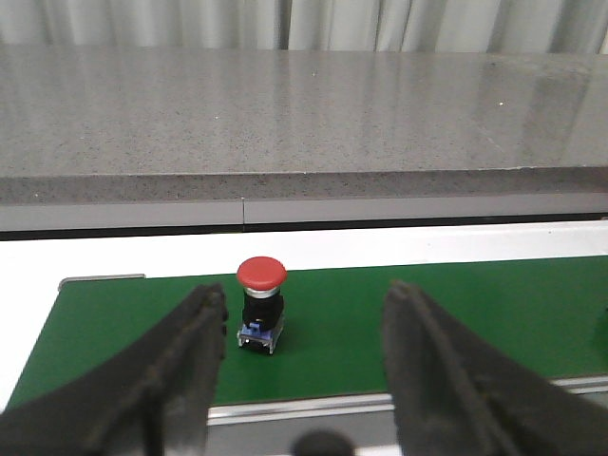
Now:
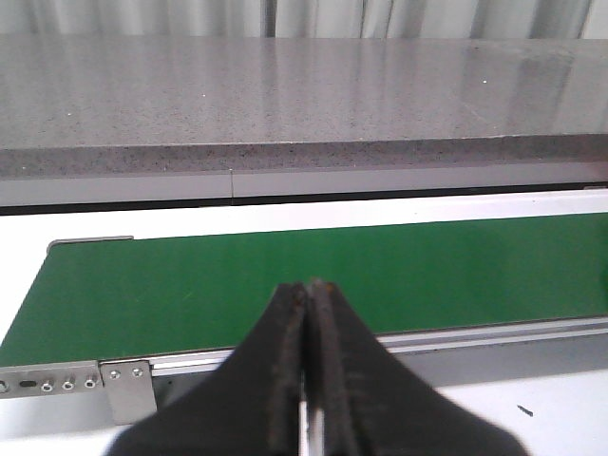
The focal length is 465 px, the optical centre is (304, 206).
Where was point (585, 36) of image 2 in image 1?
[605, 51]
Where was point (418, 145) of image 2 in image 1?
[433, 176]
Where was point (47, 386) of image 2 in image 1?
hidden
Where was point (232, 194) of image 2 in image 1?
[243, 220]
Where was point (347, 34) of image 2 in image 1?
[361, 47]
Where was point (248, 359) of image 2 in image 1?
on the gripper
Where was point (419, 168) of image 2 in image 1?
[433, 198]
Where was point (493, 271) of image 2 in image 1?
[510, 322]
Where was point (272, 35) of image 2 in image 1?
[285, 47]
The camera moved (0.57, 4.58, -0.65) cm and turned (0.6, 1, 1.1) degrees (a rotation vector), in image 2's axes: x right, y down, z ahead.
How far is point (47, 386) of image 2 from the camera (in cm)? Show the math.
Match in image 1: hidden, so can't triangulate
Depth: about 33.0 cm
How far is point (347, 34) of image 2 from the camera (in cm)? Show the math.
Match in image 1: (361, 47)
Lens distortion: small
With the camera's turn undone = (361, 47) rotated by (-0.6, -1, -1.1) degrees = (350, 52)
Shift in y = 52 - 34 = 18 px
Pixels from centre = 52 - 206 = -154 px
Depth = (focal length * move down - pixels from centre * move ahead) / shift = (465 * 4.58 - (-154) * (-0.65)) / 18 = (2129.7 - 100.1) / 18 = 2029.6 / 18 = 112.8 cm
